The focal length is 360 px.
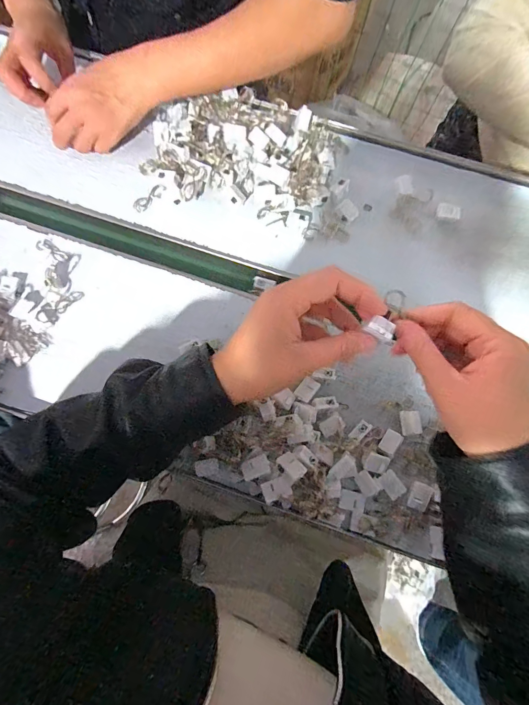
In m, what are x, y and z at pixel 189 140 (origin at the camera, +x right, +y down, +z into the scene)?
(-0.096, -0.270, 0.459)

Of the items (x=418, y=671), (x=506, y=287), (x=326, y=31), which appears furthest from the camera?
(x=418, y=671)

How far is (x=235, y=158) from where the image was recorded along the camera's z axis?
45.2 cm

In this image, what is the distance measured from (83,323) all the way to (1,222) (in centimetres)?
18.4

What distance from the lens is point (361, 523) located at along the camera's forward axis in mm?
371

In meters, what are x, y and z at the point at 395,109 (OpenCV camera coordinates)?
(0.482, -0.896, 1.331)

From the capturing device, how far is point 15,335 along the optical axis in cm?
41.6

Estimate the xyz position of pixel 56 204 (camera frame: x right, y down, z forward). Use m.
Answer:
(-0.270, -0.192, 0.467)

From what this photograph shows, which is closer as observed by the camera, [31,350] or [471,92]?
[31,350]

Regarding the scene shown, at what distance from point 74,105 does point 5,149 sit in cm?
14.1

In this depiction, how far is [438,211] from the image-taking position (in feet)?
1.505

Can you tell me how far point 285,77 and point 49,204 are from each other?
1083mm

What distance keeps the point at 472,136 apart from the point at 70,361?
693 millimetres

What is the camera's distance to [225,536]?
474 millimetres

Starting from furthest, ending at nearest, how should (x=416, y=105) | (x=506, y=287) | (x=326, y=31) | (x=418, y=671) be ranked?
(x=416, y=105) > (x=418, y=671) > (x=506, y=287) > (x=326, y=31)

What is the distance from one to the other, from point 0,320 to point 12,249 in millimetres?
96

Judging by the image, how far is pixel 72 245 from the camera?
462 millimetres

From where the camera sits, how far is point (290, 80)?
121.0 cm

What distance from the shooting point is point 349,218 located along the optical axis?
1.491 feet

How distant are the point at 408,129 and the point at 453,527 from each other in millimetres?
1471

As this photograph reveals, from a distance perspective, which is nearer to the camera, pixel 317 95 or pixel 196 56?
pixel 196 56

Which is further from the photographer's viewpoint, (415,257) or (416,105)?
(416,105)

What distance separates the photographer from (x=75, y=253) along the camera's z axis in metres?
0.457
